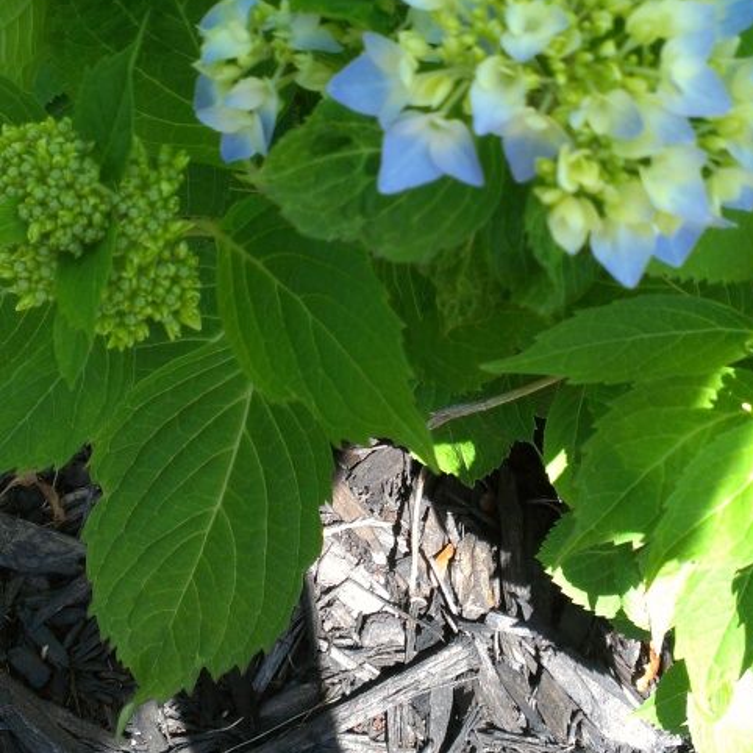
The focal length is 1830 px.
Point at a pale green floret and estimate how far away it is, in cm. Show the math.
Pixel: (150, 255)
Edge pixels: (144, 339), (164, 147)
Size in pixels = √((164 − 144)² + (339 − 147)²) = 193 px
True size ≈ 4.9 cm
Depth = focal length × true size ÷ size in pixels = 1830 × 4.9 ÷ 193 = 46.5 cm
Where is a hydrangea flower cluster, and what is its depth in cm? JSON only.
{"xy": [567, 67], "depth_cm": 37.0}
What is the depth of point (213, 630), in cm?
55.2
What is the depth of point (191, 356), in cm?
54.1
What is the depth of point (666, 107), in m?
0.370
